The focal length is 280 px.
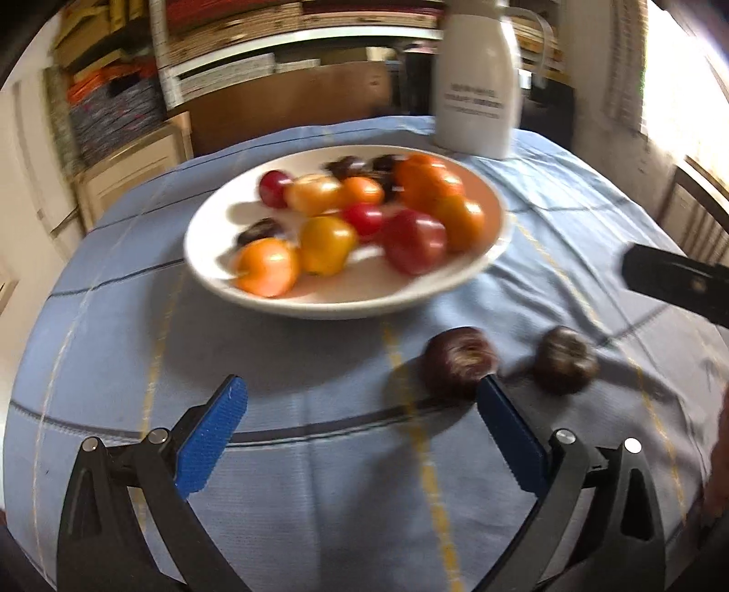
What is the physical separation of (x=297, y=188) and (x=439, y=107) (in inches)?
11.54

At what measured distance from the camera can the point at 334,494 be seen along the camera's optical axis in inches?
4.03

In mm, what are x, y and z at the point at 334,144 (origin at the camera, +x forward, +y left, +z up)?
(411, 44, 257)

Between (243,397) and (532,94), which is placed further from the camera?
(532,94)

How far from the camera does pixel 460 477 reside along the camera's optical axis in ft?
0.337

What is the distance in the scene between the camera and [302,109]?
0.893 m

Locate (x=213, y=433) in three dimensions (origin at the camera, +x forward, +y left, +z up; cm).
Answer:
(7.9, 5.1, -4.6)

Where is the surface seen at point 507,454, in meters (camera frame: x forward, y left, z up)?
(0.076, -0.051, -0.053)

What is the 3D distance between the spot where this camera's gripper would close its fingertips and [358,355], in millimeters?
21

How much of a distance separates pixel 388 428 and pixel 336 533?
5.7 centimetres

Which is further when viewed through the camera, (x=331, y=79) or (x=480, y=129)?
(x=331, y=79)

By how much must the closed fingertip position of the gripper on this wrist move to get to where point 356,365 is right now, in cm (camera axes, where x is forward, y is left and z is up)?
(1.6, 0.2, 0.0)

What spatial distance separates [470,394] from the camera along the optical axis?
118 mm

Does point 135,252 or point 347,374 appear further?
point 135,252

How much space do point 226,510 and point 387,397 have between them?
0.332ft

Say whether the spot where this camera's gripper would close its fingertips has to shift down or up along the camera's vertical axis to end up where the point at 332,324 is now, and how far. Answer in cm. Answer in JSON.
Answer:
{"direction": "up", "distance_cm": 2.0}

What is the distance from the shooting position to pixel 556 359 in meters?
0.116

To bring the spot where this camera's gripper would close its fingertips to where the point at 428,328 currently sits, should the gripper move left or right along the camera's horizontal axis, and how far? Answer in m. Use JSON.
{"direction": "right", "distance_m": 0.039}

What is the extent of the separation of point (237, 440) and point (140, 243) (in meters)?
0.285

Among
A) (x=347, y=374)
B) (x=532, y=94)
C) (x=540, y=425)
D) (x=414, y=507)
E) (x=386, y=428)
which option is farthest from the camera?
(x=532, y=94)

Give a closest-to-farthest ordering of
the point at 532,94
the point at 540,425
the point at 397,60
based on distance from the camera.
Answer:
the point at 540,425, the point at 397,60, the point at 532,94

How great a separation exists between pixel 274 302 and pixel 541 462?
0.123m

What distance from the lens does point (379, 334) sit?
15.9 centimetres

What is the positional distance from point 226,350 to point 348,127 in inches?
19.60

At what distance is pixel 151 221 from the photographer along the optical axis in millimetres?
296

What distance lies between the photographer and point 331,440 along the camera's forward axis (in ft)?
0.394

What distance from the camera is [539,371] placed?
0.397 feet
